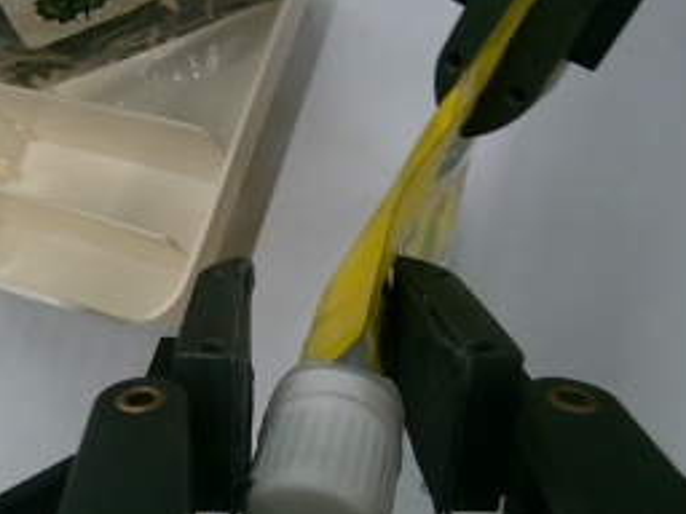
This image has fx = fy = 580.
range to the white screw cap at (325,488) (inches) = 2.6
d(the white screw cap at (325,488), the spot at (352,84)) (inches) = 10.7
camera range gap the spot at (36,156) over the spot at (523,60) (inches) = 7.4
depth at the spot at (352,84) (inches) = 12.2
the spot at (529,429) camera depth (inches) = 2.7
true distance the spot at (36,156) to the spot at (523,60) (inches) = 10.8
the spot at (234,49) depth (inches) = 12.4
